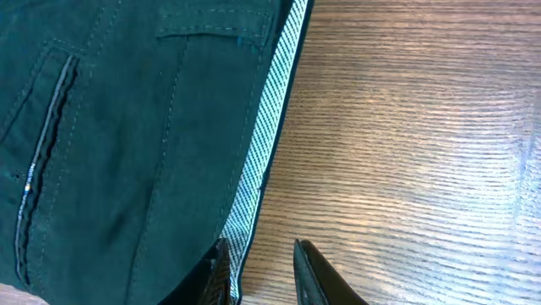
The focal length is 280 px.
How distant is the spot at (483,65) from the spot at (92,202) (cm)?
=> It's about 17.9 cm.
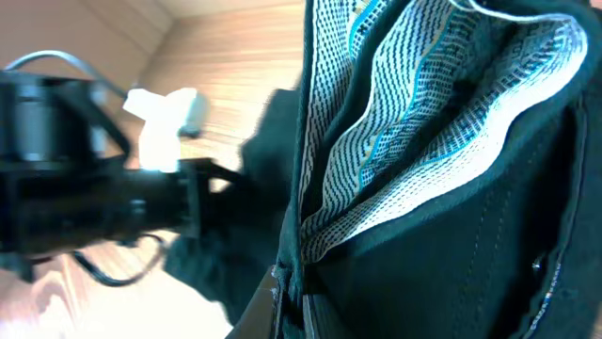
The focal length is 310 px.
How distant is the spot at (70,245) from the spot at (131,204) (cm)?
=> It's about 4.7 cm.
